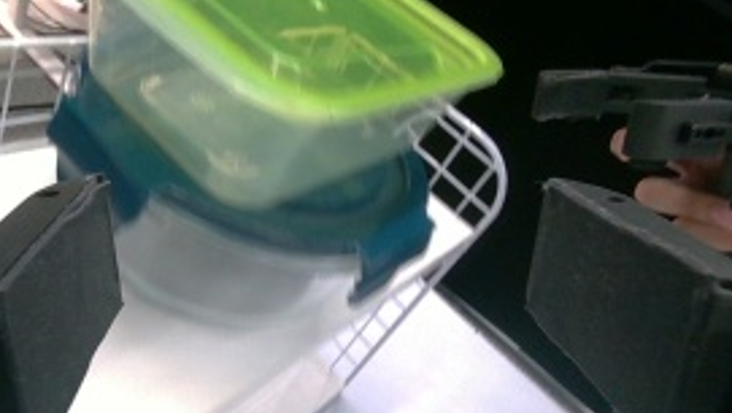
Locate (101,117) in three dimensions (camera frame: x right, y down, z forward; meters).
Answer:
(-0.086, -0.029, 0.181)

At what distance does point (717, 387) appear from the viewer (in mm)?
84

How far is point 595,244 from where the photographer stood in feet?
0.329

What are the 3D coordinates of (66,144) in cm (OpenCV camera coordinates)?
(-9.8, -2.1, 18.1)

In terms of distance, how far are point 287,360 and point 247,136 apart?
10.7 cm

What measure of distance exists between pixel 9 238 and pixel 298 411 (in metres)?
0.402

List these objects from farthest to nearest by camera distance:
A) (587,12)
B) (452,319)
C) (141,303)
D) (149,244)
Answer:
(587,12)
(452,319)
(141,303)
(149,244)

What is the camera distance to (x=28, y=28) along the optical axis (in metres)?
1.740

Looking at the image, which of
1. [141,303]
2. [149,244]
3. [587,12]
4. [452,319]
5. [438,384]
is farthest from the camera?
[587,12]

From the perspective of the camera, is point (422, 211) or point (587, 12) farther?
point (587, 12)

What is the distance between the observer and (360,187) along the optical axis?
8.85 inches

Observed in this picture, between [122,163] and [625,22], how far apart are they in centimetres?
131.8

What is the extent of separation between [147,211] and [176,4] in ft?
0.204

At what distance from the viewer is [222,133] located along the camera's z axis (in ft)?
0.567

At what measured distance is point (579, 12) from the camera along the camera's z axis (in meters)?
1.320

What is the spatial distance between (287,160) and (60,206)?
92 mm

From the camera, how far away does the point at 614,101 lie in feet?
1.089

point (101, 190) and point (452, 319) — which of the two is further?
point (452, 319)

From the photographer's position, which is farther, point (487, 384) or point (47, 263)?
point (487, 384)

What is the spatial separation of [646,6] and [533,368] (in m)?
0.911

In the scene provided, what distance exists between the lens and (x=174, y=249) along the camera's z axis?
19.2 centimetres

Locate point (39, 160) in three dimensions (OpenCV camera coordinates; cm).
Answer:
(-15.5, -2.2, 26.0)

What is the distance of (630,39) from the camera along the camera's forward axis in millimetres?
1296
